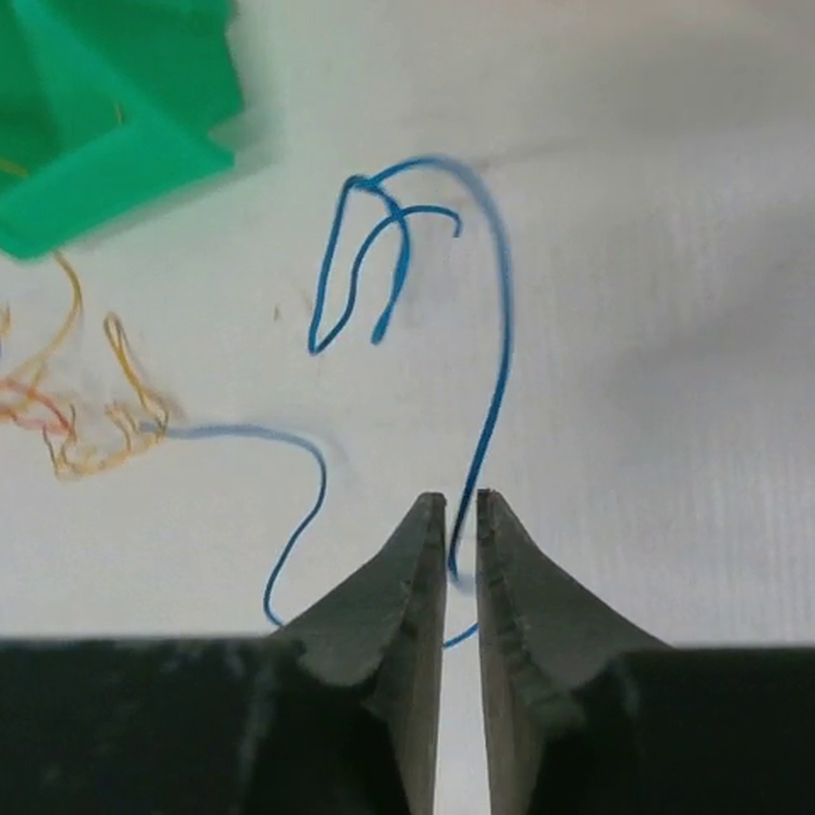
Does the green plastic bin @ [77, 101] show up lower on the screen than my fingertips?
no
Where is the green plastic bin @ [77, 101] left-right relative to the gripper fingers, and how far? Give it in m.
0.154m left
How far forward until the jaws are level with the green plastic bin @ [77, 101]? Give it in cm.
approx. 20.3cm
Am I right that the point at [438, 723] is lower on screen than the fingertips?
yes
